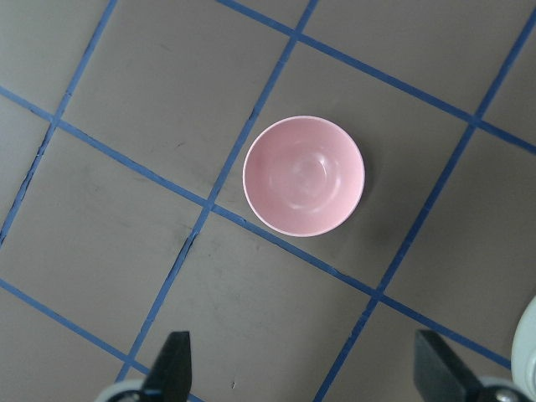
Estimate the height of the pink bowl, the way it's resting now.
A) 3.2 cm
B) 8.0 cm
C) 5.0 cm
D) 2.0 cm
C

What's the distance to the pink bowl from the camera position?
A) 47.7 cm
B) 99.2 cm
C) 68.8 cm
A

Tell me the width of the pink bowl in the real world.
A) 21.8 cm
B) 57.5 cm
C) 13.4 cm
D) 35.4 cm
C

